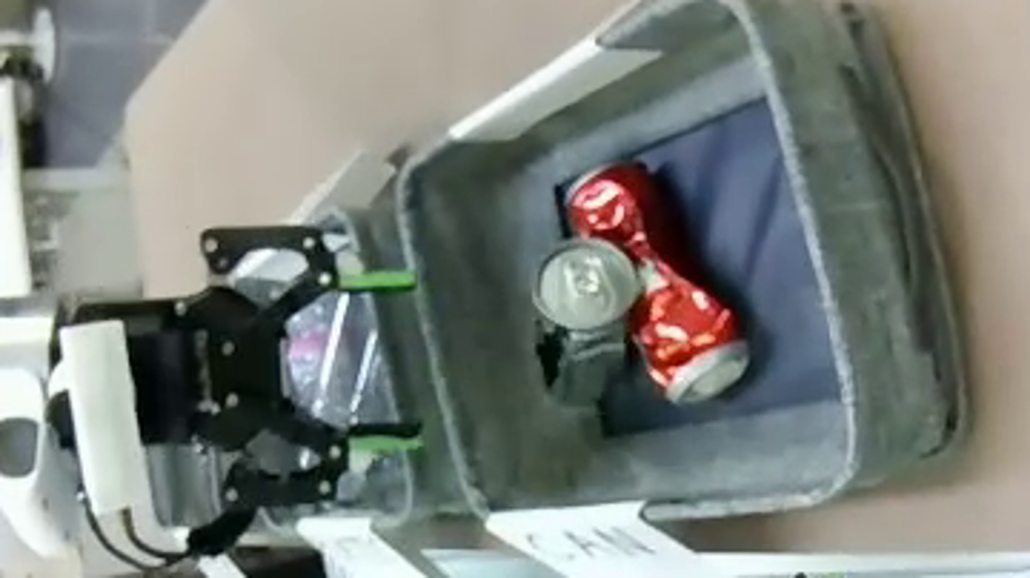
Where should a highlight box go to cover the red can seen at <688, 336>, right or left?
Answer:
right
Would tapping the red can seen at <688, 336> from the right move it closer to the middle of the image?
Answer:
yes
